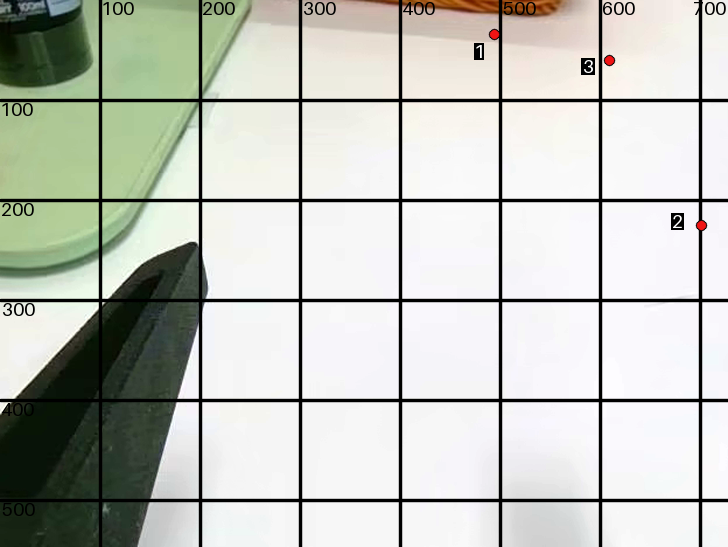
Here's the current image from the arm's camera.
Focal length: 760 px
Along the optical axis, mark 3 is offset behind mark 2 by 10.7 cm.
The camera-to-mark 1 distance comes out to 41.9 cm.
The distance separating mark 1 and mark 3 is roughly 6.5 cm.
